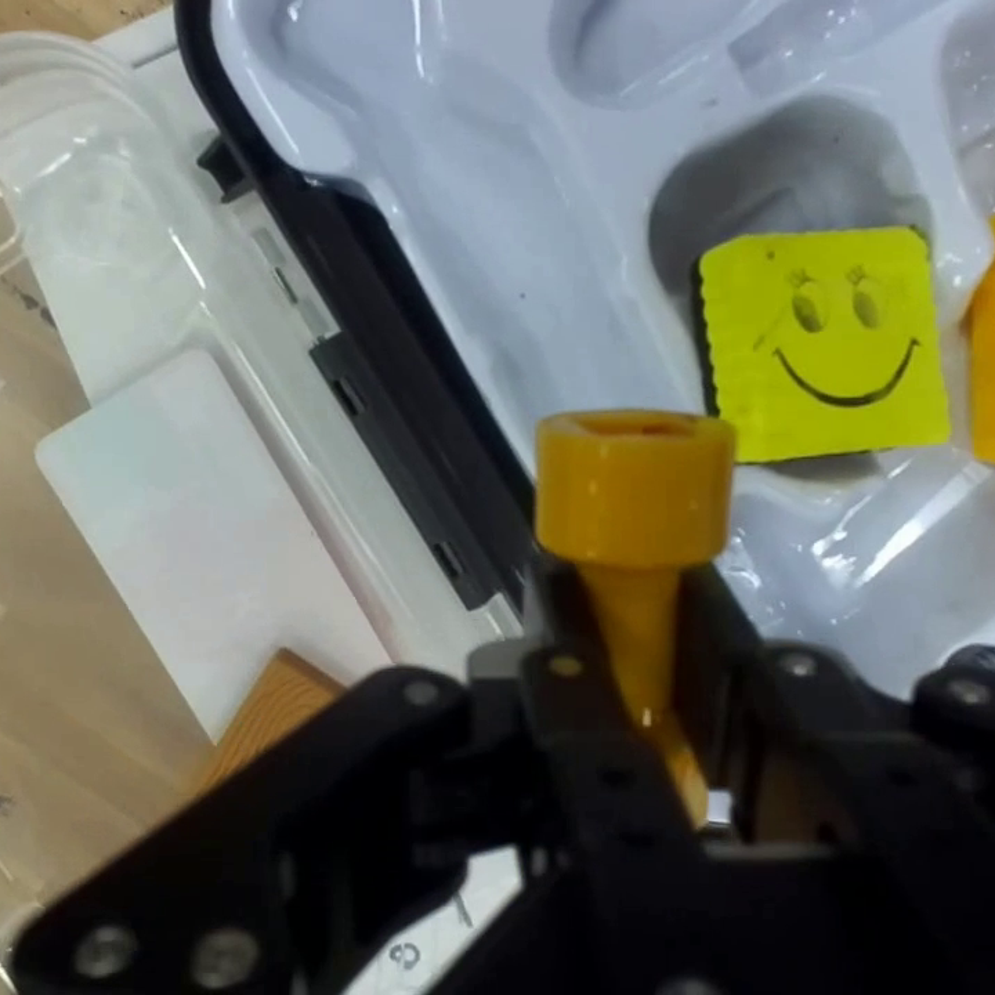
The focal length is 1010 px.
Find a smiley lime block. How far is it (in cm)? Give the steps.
Pixel: (814, 299)
Edges: (710, 354), (935, 330)
Span in the image = sqrt((935 - 710)**2 + (354 - 330)**2) = 226 px
Real span ~ 5.1 cm
Depth = focal length * real span / span in the image = 1010 * 5.1 / 226 = 22.8 cm
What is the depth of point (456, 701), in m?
0.121
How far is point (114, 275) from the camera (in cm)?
30.0
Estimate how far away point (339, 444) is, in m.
0.298
